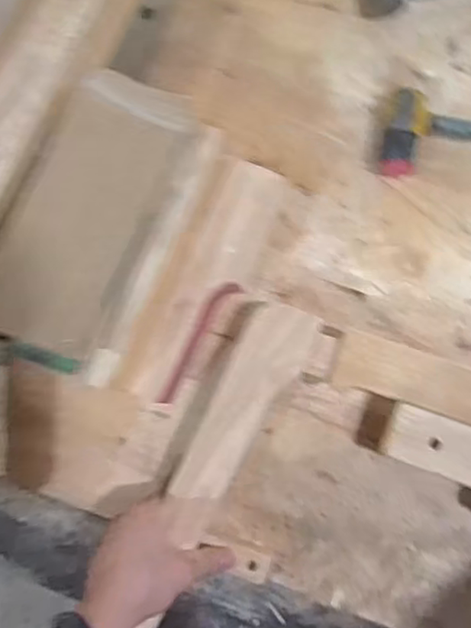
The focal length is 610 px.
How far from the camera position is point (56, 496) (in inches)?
25.18

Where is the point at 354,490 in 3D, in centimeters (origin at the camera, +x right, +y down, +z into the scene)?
(11.6, 16.4, 60.2)

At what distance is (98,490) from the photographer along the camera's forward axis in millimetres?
636

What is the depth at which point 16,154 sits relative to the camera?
21.06 inches

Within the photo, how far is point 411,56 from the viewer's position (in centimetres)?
65.2

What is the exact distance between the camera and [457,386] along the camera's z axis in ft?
1.795

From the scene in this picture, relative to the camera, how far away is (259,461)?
2.034 ft

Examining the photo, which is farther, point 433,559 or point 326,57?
point 326,57

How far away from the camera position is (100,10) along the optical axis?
555 millimetres

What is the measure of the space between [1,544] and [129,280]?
12.00 inches

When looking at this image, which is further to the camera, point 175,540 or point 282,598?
point 282,598

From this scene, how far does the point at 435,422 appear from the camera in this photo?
550mm

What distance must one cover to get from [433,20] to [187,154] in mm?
361

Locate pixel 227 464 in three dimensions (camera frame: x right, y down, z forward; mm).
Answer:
(-4, 129, 579)

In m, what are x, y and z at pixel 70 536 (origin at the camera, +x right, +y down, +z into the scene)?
(-0.150, 0.204, 0.651)

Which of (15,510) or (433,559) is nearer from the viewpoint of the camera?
(433,559)

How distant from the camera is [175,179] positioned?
0.535 m

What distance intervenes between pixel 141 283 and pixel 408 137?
315mm

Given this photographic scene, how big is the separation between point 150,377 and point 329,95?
0.356 metres

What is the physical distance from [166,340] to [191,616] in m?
0.261

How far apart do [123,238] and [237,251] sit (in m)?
0.115
